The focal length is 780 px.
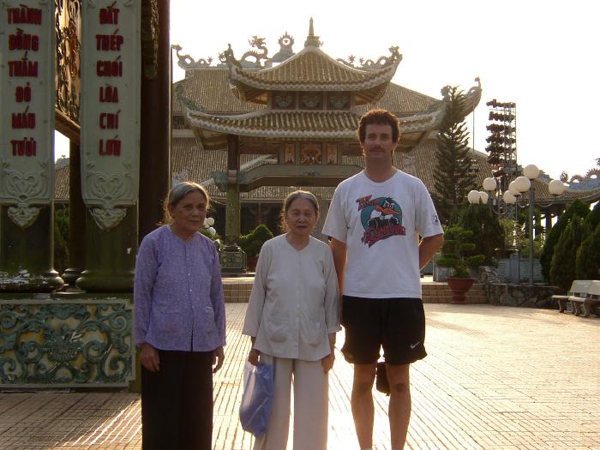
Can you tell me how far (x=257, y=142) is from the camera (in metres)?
27.6

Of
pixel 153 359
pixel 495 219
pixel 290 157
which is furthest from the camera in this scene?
pixel 290 157

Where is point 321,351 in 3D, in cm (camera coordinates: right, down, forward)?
(11, 64, 391)

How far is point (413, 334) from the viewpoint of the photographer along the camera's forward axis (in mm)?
3973

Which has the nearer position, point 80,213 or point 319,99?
point 80,213

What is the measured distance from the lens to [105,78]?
6250 millimetres

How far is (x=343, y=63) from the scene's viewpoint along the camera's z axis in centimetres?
2931

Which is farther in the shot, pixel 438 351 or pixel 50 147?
pixel 438 351

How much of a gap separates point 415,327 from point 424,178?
127 ft

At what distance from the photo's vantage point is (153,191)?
23.9 ft

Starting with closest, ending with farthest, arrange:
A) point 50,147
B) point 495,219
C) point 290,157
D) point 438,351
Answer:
point 50,147, point 438,351, point 495,219, point 290,157

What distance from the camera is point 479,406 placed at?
5.66 m

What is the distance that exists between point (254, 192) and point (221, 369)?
3077 cm

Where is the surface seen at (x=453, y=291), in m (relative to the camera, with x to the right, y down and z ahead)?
(3.62, 1.55, 18.36)

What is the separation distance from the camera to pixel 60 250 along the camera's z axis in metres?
16.6

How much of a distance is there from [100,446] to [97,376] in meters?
1.67

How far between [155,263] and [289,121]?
2304 cm

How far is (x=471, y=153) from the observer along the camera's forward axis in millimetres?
43156

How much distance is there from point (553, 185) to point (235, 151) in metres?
12.3

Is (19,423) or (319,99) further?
(319,99)

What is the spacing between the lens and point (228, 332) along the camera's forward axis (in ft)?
36.4

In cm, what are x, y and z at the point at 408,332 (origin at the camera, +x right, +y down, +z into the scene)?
(55, 54, 396)

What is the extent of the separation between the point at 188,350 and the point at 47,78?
3.42m
